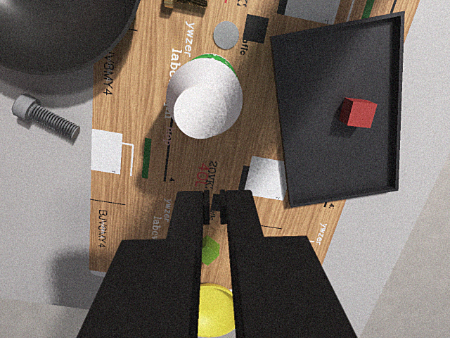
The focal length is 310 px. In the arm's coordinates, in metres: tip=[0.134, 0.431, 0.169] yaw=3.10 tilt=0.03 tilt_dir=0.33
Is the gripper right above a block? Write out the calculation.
Block: at (357, 113)
Spot straight below the gripper: (219, 108)
Gap right in the picture ~ 0.133 m
Gap up in the picture ~ 0.000 m
Picture right, in the arm's axes = (cos(yaw), sin(yaw)) = (cos(3.10), sin(3.10)) = (-0.999, 0.042)
Picture up, in the arm's axes = (-sin(yaw), cos(yaw)) = (-0.042, -0.999)
Move = gap right * picture right + gap up * picture up = 0.133 * (-0.999, 0.042) + 0.000 * (-0.042, -0.999) = (-0.133, 0.006) m
New position = tip + move = (0.134, 0.431) + (-0.133, 0.006) = (0.001, 0.437) m
Length of the move = sqrt((-0.133)**2 + 0.006**2) = 0.133 m
Lined up (within 0.02 m)? 0.133 >= 0.02, so no
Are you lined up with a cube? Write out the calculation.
Cube: at (209, 250)
Spot straight below the gripper: (219, 108)
Gap right in the picture ~ -0.012 m
Gap up in the picture ~ -0.162 m
Picture right, in the arm's axes = (cos(yaw), sin(yaw)) = (cos(3.10), sin(3.10)) = (-0.999, 0.042)
Picture up, in the arm's axes = (-sin(yaw), cos(yaw)) = (-0.042, -0.999)
Move = gap right * picture right + gap up * picture up = -0.012 * (-0.999, 0.042) + (-0.162) * (-0.042, -0.999) = (0.019, 0.161) m
New position = tip + move = (0.134, 0.431) + (0.019, 0.161) = (0.153, 0.592) m
Length of the move = sqrt(0.019**2 + 0.161**2) = 0.162 m
Lined up (within 0.02 m)? 0.162 >= 0.02, so no
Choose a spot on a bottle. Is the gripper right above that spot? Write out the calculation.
Bottle: at (204, 100)
Spot straight below the gripper: (219, 108)
Gap right in the picture ~ -0.005 m
Gap up in the picture ~ 0.033 m
Picture right, in the arm's axes = (cos(yaw), sin(yaw)) = (cos(3.10), sin(3.10)) = (-0.999, 0.042)
Picture up, in the arm's axes = (-sin(yaw), cos(yaw)) = (-0.042, -0.999)
Move = gap right * picture right + gap up * picture up = -0.005 * (-0.999, 0.042) + 0.033 * (-0.042, -0.999) = (0.004, -0.033) m
New position = tip + move = (0.134, 0.431) + (0.004, -0.033) = (0.138, 0.398) m
Length of the move = sqrt(0.004**2 + (-0.033)**2) = 0.033 m
Lined up (within 0.02 m)? 0.033 >= 0.02, so no
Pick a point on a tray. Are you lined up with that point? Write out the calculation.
Tray: at (318, 101)
Spot straight below the gripper: (219, 108)
Gap right in the picture ~ 0.101 m
Gap up in the picture ~ 0.006 m
Picture right, in the arm's axes = (cos(yaw), sin(yaw)) = (cos(3.10), sin(3.10)) = (-0.999, 0.042)
Picture up, in the arm's axes = (-sin(yaw), cos(yaw)) = (-0.042, -0.999)
Move = gap right * picture right + gap up * picture up = 0.101 * (-0.999, 0.042) + 0.006 * (-0.042, -0.999) = (-0.101, -0.002) m
New position = tip + move = (0.134, 0.431) + (-0.101, -0.002) = (0.033, 0.429) m
Length of the move = sqrt((-0.101)**2 + (-0.002)**2) = 0.101 m
Lined up (within 0.02 m)? 0.101 >= 0.02, so no
